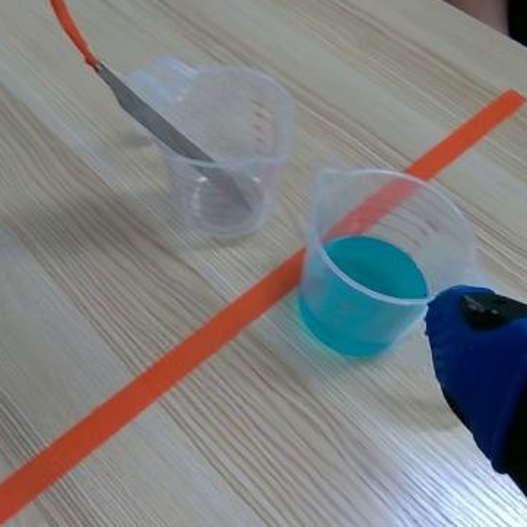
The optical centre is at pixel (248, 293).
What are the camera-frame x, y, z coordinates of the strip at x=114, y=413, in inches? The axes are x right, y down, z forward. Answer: (-3.2, 2.9, 13.8)
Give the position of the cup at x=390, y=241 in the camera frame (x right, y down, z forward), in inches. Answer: (3.6, -1.3, 14.5)
